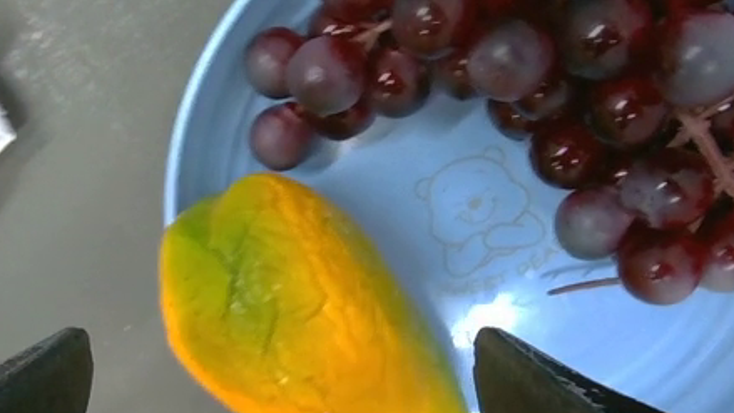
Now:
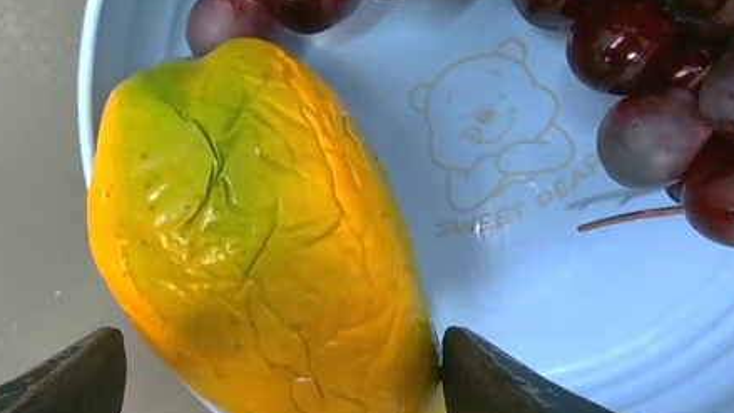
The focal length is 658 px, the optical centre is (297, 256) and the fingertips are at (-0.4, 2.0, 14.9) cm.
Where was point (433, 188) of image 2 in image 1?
[434, 258]
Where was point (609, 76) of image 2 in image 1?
[559, 176]
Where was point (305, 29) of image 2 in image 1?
[335, 137]
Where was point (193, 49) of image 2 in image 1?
[252, 151]
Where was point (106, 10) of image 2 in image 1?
[190, 122]
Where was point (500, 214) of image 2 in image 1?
[488, 280]
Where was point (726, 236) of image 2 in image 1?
[647, 296]
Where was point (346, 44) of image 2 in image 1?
[367, 148]
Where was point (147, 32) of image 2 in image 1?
[220, 133]
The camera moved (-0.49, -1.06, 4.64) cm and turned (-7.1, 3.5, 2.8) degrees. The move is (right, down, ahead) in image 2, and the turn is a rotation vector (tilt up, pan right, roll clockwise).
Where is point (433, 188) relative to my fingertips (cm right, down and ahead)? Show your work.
Same point in image 1: (434, 258)
Lens distortion: small
Without the rotation = (434, 258) rotated by (7.1, -3.5, -2.8) degrees = (391, 171)
Parallax in x = 391 - 433 = -42 px
Pixels from centre = 391 - 297 = 94 px
Depth = (focal length * move right - pixels from centre * move ahead) / parallax = (658 * (-0.49) - 94 * 4.64) / (-42) = (-322.42 - 436.16) / (-42) = -758.58 / (-42) = 18.1 cm
Right of the camera = (x - centre x) * depth / focal length = (433 - 297) * 18.1 / 658 = 3.7 cm
Down from the camera = (y - centre y) * depth / focal length = (188 - 256) * 18.1 / 658 = -1.9 cm
From the fingertips = (right, down, depth) - fingertips = (3.7, -1.9, 18.1) - (-0.4, 2.0, 14.9) = (4.1, -3.9, 3.2) cm
If I closed now, would that point be between the fingertips? no
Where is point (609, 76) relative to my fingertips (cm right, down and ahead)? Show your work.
Same point in image 1: (559, 176)
Lens distortion: small
Without the rotation = (559, 176) rotated by (7.1, -3.5, -2.8) degrees = (513, 82)
Parallax in x = 513 - 609 = -96 px
Pixels from centre = 513 - 297 = 216 px
Depth = (focal length * move right - pixels from centre * move ahead) / parallax = (658 * (-0.49) - 216 * 4.64) / (-96) = (-322.42 - 1002.24) / (-96) = -1324.66 / (-96) = 13.8 cm
Right of the camera = (x - centre x) * depth / focal length = (609 - 297) * 13.8 / 658 = 6.5 cm
Down from the camera = (y - centre y) * depth / focal length = (76 - 256) * 13.8 / 658 = -3.8 cm
From the fingertips = (right, down, depth) - fingertips = (6.5, -3.8, 13.8) - (-0.4, 2.0, 14.9) = (6.9, -5.8, -1.1) cm
If I closed now, would that point be between the fingertips? no
